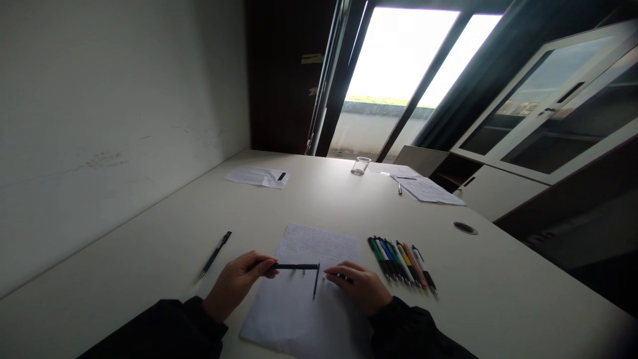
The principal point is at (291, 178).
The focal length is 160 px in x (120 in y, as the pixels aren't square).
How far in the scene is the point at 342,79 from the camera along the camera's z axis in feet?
5.005

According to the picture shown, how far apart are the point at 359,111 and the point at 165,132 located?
6.615 feet

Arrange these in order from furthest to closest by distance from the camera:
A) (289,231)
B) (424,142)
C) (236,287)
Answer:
(424,142)
(289,231)
(236,287)

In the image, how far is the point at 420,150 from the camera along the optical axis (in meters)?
1.785

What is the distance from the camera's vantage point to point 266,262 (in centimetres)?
29.5

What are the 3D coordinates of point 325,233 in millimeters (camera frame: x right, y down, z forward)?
(101, 216, 463)

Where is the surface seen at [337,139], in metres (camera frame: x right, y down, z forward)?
(0.865, -0.986, 2.940)

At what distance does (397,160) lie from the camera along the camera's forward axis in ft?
6.484

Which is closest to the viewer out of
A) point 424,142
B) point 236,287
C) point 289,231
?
point 236,287

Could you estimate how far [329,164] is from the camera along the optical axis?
3.196ft

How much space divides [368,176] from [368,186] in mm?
117

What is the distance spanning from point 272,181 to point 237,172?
0.693ft

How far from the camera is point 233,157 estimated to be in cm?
101.2

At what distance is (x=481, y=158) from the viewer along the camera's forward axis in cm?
137.0

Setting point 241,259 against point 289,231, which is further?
point 289,231

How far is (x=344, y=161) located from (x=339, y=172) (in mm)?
140

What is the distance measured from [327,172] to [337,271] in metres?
0.666

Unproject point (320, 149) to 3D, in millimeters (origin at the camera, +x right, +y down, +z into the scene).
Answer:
(397, -522, 2102)

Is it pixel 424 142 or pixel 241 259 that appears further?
pixel 424 142

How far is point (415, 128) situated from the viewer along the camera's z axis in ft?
6.393

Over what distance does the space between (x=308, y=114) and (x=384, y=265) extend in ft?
3.493

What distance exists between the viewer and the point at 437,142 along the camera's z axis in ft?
5.523
